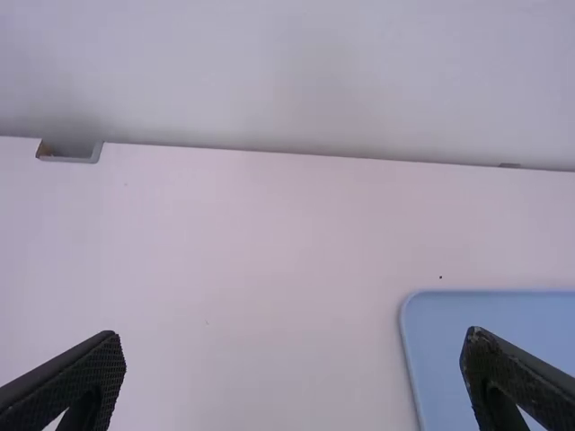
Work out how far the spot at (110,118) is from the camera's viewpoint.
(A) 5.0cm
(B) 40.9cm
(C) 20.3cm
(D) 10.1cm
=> (B)
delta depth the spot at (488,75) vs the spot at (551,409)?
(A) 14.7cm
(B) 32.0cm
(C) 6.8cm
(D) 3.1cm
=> (B)
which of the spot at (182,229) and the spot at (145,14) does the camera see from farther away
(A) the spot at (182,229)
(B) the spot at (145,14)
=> (A)
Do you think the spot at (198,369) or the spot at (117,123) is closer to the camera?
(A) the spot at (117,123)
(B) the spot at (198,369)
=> (B)
